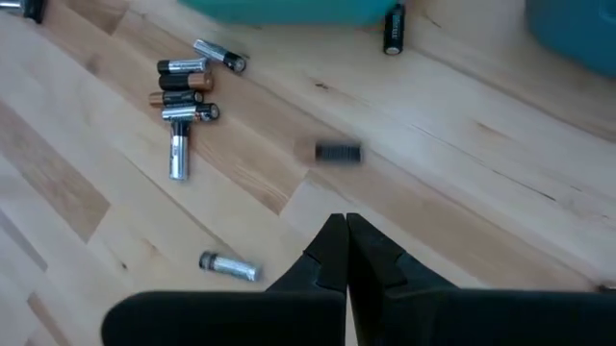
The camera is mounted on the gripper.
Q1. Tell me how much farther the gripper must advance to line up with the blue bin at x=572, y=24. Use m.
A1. around 0.084 m

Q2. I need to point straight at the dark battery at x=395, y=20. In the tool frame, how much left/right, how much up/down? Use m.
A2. right 0.048 m, then up 0.083 m

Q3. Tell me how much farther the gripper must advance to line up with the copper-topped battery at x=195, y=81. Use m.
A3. around 0.179 m

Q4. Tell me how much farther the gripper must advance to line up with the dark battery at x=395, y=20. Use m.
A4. around 0.150 m

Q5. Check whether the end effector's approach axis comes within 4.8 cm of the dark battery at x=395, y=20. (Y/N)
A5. N

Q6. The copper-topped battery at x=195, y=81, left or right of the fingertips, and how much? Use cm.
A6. left 11.0 cm

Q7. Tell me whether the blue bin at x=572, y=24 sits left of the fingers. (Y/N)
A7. N

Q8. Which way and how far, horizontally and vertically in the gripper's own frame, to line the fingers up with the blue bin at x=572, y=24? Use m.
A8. right 0.126 m, then up 0.074 m

